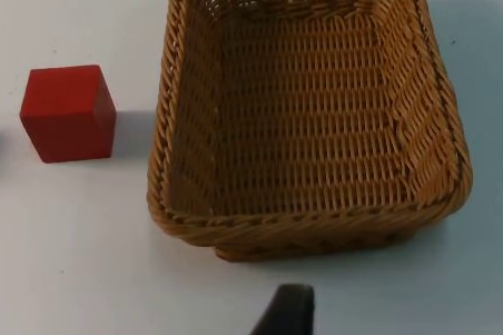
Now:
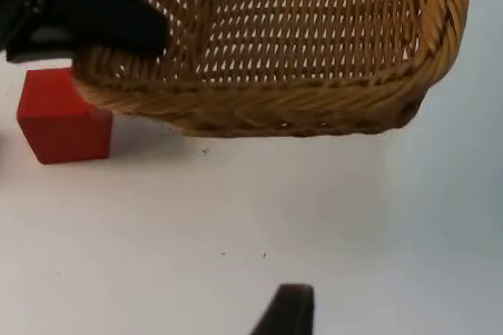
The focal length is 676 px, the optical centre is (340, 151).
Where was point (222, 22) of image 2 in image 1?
moved
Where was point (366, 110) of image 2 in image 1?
moved
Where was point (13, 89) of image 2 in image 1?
[16, 89]
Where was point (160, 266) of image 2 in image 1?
[163, 266]
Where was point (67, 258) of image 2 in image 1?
[69, 258]
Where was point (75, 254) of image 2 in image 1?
[77, 253]
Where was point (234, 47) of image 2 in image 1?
moved
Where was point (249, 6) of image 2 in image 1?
moved
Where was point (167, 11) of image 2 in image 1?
moved
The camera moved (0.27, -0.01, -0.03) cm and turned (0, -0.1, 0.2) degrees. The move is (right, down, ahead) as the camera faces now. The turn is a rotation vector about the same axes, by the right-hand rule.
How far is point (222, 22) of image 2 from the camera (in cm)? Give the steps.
In image 1: it moved, so can't triangulate
Depth ≈ 42.5 cm
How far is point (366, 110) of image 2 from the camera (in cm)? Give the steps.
In image 1: it moved, so can't triangulate
Depth ≈ 30.9 cm
